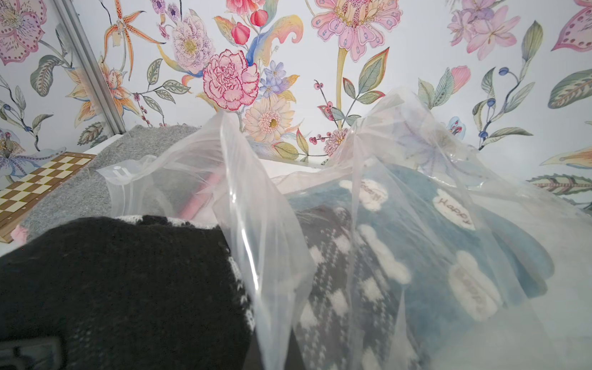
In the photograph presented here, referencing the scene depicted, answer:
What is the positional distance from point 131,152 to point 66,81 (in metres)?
0.422

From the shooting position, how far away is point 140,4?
52.4cm

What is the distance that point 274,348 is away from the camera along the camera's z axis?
0.072m

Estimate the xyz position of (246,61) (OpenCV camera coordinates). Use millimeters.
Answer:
(-112, -259, 533)

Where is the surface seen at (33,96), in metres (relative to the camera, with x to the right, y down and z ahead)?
(-0.667, -0.209, 0.543)

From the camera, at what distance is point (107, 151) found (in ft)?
1.411

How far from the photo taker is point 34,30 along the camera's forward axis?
0.527 metres

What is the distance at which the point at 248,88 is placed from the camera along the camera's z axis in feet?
1.853

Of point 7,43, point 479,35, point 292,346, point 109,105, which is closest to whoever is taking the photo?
point 292,346

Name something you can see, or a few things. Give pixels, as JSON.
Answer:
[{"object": "blanket", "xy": [103, 297]}]

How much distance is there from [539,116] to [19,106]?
1.091m

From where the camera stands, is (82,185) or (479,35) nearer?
(82,185)

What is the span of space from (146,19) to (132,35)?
0.066 m

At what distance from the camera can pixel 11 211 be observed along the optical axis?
39.7 cm

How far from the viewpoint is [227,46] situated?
52.8cm

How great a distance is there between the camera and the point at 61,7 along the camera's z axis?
55.7 cm

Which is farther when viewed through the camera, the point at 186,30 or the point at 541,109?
the point at 186,30

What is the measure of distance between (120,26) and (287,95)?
460 mm
